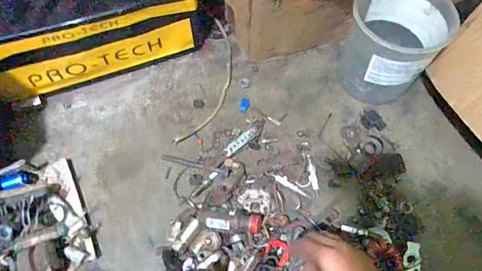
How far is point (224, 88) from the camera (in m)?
0.692
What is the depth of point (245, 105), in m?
0.673
